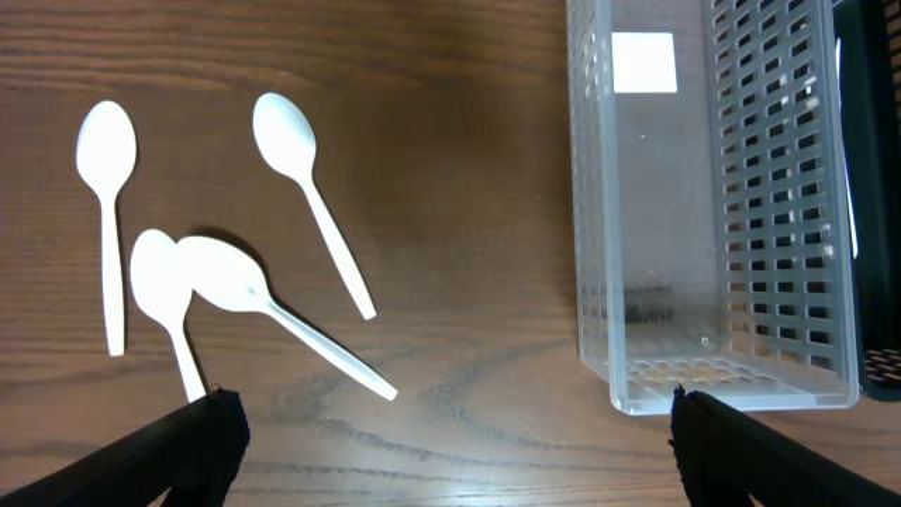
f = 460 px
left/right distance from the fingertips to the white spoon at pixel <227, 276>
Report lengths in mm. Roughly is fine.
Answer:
left 147
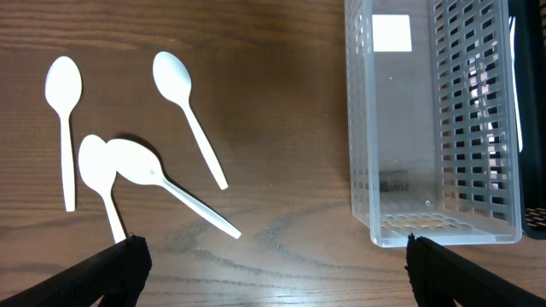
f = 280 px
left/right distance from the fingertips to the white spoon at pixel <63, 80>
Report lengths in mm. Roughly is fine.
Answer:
left 230
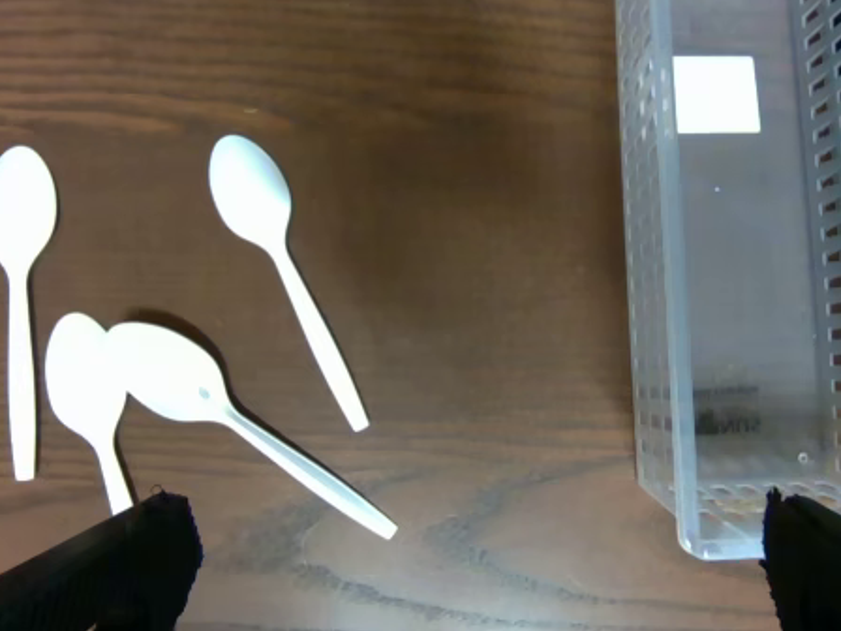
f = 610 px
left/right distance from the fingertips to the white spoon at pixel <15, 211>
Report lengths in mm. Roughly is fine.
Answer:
left 233
